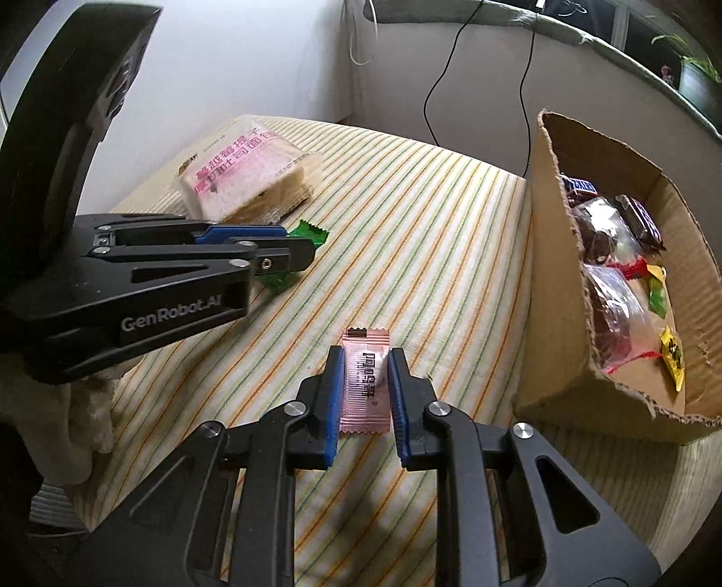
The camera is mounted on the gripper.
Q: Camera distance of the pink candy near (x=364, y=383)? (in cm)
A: 11.6
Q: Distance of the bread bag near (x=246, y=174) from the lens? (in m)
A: 0.168
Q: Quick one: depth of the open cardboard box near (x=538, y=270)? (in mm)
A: 137
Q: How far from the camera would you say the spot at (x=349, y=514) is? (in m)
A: 0.086
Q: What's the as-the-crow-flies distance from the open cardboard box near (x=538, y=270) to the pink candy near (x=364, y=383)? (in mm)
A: 115
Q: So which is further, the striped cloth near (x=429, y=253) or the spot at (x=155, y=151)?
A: spot at (x=155, y=151)
